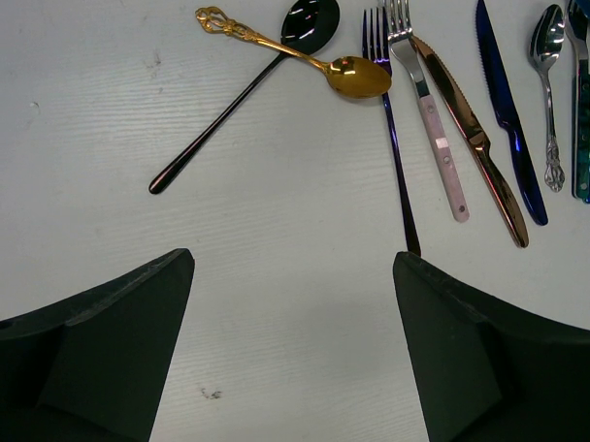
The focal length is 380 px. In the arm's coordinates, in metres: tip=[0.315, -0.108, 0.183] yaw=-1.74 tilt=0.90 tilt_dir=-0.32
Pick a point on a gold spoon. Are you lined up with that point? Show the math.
Gold spoon: at (354, 74)
Going straight down, the gripper lands at: (262, 235)
Gap right in the picture ~ 0.071 m
Gap up in the picture ~ 0.131 m
Picture right, in the arm's axes = (cos(yaw), sin(yaw)) = (cos(-1.74), sin(-1.74)) = (-0.168, -0.986)
Picture up, in the arm's axes = (-sin(yaw), cos(yaw)) = (0.986, -0.168)
Move = gap right * picture right + gap up * picture up = 0.071 * (-0.168, -0.986) + 0.131 * (0.986, -0.168) = (0.117, -0.092) m
Goal = tip + move = (0.315, -0.108) + (0.117, -0.092) = (0.432, -0.200) m
Distance to move = sqrt(0.117**2 + (-0.092)**2) = 0.149 m
Lined up (within 0.02 m)? 0.149 >= 0.02, so no
